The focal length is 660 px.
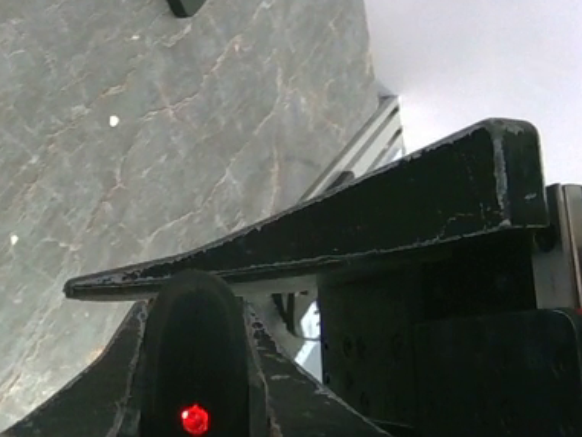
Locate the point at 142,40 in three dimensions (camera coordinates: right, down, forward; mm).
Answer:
(-90, -108, 390)

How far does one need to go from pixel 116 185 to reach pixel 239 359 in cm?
28.3

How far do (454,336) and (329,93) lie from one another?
53.4 centimetres

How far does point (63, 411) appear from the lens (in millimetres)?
81

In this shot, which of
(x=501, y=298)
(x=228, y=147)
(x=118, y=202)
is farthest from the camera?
(x=228, y=147)

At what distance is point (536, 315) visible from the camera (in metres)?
0.13

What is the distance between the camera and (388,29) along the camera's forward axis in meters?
0.82

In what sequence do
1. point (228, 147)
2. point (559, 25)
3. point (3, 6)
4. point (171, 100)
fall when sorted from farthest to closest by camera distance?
1. point (559, 25)
2. point (228, 147)
3. point (171, 100)
4. point (3, 6)

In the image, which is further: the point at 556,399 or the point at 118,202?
the point at 118,202

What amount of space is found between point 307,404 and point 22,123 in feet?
0.86

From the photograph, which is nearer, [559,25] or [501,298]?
[501,298]

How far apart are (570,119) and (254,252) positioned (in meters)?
0.73

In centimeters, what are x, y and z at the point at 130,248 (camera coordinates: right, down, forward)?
(-9.6, 1.8, 38.2)

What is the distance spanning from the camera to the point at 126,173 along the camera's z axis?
0.38m

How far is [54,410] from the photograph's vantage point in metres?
0.08

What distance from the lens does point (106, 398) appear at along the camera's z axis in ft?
0.28

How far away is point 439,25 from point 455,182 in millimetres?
709

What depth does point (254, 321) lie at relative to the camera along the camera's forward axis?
126 mm

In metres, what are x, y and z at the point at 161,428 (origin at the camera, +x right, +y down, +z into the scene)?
(-0.019, 0.031, 0.096)

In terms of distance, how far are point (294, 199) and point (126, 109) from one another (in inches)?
9.49

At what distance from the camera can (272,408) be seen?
8.5 cm

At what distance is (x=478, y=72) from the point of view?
2.645 feet

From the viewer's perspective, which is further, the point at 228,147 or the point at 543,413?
the point at 228,147
